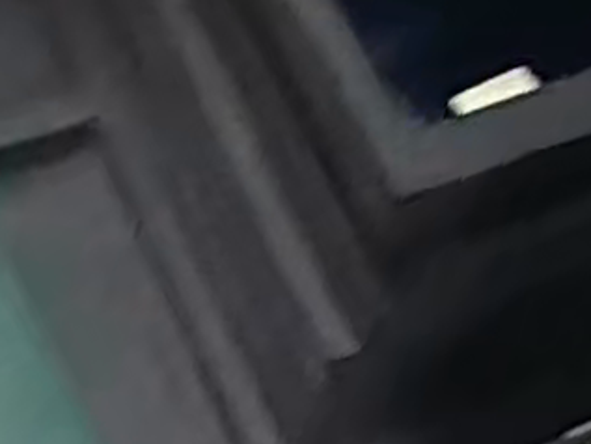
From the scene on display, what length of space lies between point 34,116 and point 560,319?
25.9 cm

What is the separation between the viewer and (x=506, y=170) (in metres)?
0.423

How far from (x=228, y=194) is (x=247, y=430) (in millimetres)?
106

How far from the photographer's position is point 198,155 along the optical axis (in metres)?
0.650

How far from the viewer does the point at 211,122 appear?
65.0 cm

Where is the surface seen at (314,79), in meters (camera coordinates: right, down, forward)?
(0.005, -0.044, 0.462)

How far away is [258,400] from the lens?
613mm

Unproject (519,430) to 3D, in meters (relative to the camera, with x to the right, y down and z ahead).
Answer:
(0.092, 0.086, 0.622)

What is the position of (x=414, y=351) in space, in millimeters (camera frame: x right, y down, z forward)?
(40, 44, 508)

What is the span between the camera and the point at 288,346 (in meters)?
0.618

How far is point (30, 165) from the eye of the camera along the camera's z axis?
647 millimetres

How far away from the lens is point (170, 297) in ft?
2.058

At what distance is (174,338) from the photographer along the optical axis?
0.616 meters

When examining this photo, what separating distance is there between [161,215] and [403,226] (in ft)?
0.761

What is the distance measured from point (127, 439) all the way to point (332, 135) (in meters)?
0.195

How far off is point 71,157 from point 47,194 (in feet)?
0.069

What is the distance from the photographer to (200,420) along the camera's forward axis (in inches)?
23.75
